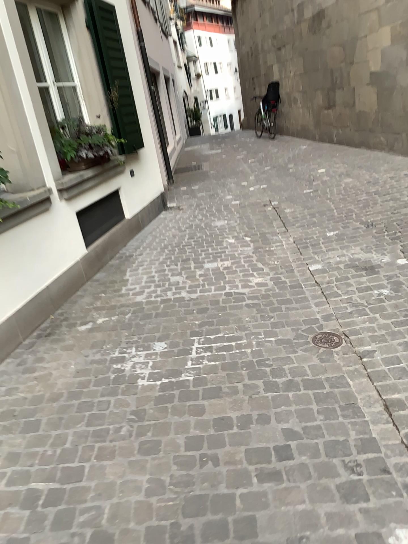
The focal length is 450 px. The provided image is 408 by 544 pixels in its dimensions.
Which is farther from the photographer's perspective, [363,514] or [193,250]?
[193,250]

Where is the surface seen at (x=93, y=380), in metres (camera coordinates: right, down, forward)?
(-0.62, 0.61, 2.51)

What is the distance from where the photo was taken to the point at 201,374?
2455 mm

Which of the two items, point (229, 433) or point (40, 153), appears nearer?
point (229, 433)

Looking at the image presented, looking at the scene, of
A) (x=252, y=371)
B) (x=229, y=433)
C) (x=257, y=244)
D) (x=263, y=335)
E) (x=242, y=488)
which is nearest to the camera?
(x=242, y=488)

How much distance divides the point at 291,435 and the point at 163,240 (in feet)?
10.4

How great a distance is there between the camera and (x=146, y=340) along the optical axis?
9.42 ft

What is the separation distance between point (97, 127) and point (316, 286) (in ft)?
8.46

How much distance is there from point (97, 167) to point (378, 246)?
2652mm

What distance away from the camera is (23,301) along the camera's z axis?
10.2ft

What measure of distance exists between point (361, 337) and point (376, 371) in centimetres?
32

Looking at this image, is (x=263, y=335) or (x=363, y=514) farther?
(x=263, y=335)

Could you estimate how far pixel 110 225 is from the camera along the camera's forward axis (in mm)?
4664

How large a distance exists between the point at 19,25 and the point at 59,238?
1641 mm

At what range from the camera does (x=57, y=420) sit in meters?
2.21

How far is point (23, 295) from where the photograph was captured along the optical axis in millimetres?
3117

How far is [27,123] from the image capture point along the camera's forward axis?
10.8ft

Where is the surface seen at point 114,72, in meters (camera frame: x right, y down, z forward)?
(-0.97, -2.14, 4.84)

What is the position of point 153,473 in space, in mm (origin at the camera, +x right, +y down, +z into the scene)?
(-211, 831, 1833)

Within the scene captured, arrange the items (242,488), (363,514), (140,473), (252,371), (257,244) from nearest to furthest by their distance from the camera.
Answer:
(363,514)
(242,488)
(140,473)
(252,371)
(257,244)

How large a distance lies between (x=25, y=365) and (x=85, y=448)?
0.93 meters

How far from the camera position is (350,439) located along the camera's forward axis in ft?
6.18

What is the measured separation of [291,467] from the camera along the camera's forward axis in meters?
1.78
